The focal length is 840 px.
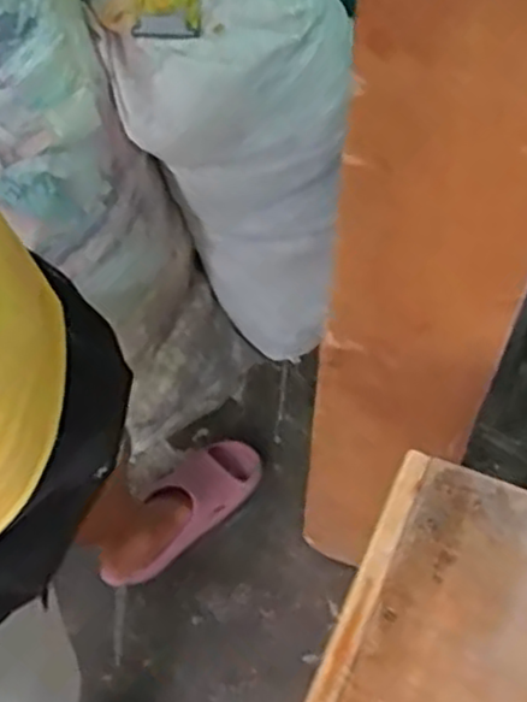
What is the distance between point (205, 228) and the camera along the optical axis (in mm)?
1464

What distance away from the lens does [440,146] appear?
0.653 meters

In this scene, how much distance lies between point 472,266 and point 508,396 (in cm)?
77.2

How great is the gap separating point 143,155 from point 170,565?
0.667m

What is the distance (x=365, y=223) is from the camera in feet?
2.443

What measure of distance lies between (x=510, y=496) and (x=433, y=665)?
0.131 metres

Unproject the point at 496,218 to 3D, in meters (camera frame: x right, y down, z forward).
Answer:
(0.197, -0.111, 0.681)

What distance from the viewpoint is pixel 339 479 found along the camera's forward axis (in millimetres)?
1159

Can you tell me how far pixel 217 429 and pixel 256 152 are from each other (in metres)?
0.527

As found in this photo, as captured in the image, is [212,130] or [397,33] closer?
[397,33]

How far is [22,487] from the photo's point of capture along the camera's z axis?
47.7 cm

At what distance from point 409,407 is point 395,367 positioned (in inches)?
3.07

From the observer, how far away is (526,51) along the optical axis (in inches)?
22.03

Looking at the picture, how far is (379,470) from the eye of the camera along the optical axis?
3.603 feet

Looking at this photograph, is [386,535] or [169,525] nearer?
[386,535]

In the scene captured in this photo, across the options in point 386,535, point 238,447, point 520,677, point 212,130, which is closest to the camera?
point 520,677

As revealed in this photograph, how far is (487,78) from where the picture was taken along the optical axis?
0.591 m

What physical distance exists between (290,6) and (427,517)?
2.661 ft

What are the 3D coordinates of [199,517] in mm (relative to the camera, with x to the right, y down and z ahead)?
(-104, 278, 1460)

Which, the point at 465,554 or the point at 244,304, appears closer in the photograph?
the point at 465,554

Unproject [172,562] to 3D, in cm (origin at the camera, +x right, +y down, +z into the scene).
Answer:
(-14.4, 34.7, 144.1)

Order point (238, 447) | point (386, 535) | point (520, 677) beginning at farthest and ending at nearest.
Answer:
point (238, 447) → point (386, 535) → point (520, 677)

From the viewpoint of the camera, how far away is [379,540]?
1.979 ft
